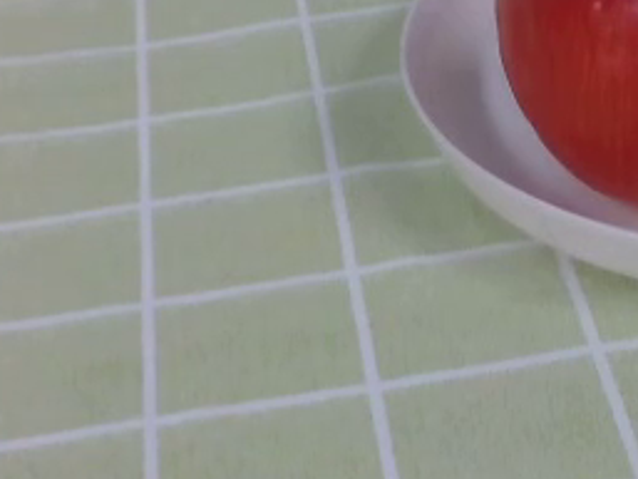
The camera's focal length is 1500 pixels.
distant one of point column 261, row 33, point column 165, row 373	point column 261, row 33
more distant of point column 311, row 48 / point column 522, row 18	point column 311, row 48
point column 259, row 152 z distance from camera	39.9 centimetres
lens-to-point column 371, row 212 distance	37.2 centimetres
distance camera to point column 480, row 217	36.5 centimetres
